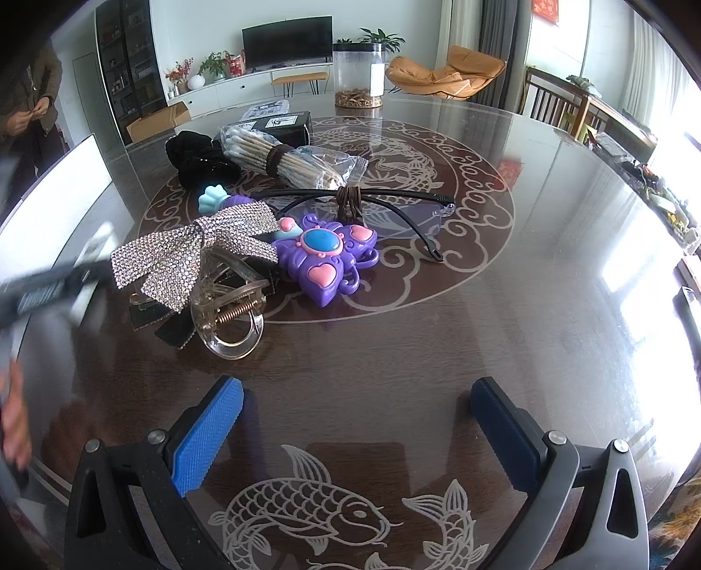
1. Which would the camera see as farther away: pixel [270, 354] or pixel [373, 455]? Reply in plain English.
Of pixel [270, 354] and pixel [373, 455], the more distant from the viewpoint is pixel [270, 354].
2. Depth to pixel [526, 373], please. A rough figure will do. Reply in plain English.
Pixel [526, 373] appears at a camera distance of 11 cm.
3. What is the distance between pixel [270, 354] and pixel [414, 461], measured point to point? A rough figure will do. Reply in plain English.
The estimated distance from pixel [414, 461] to pixel [270, 354] is 8 cm.
